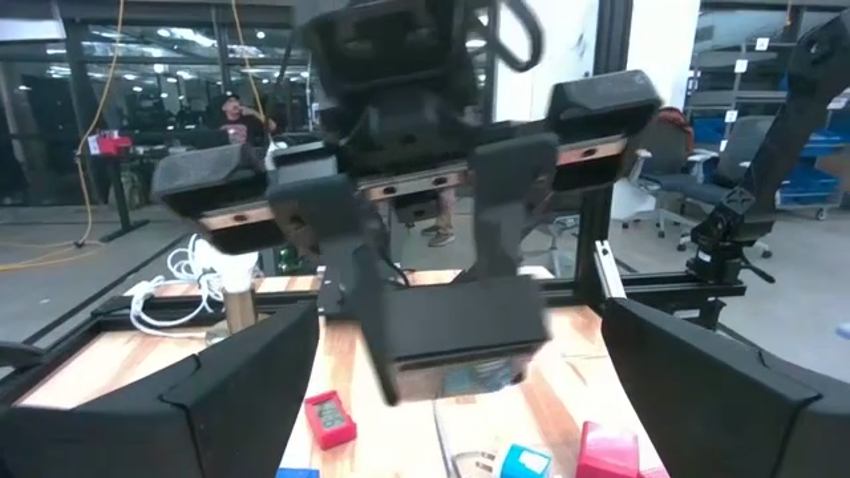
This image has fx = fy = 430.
**What is the forward (approach-axis) distance from the jaw tips to the red block near (608,453) in centimeters? Digits only.**
17.3

**Lateral offset direction of the red block near (608,453) relative to the TCP: left or right?**
right

**Self-check: in my camera frame, up or down to aim at the red block near (608,453)?**
down

